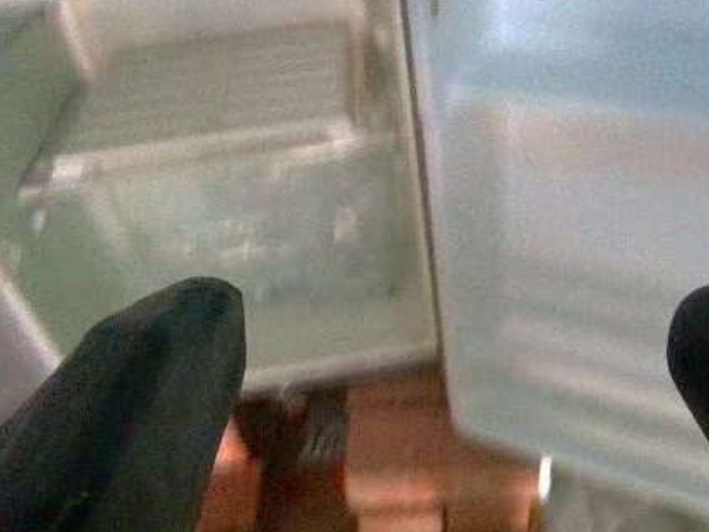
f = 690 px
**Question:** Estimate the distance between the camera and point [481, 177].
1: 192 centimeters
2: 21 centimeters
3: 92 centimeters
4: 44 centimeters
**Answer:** 4

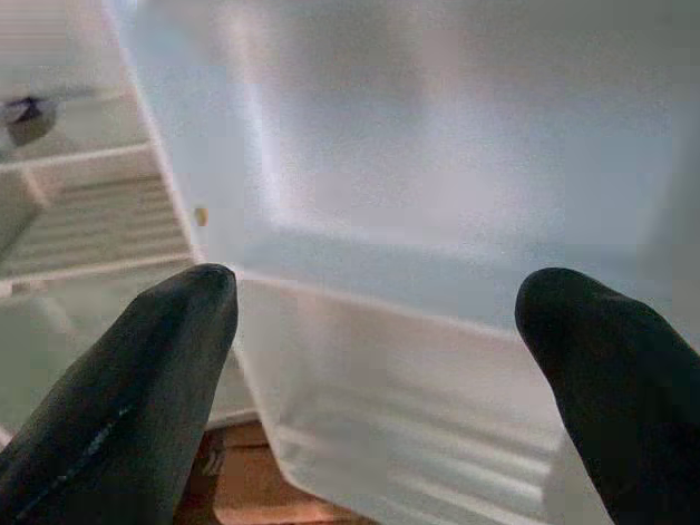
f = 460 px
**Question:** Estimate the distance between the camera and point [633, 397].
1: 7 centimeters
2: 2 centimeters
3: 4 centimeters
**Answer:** 1

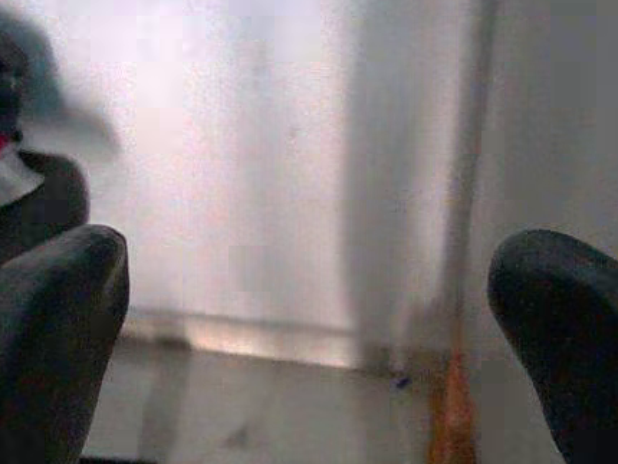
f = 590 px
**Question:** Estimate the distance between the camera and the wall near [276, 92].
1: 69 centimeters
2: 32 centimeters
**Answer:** 1

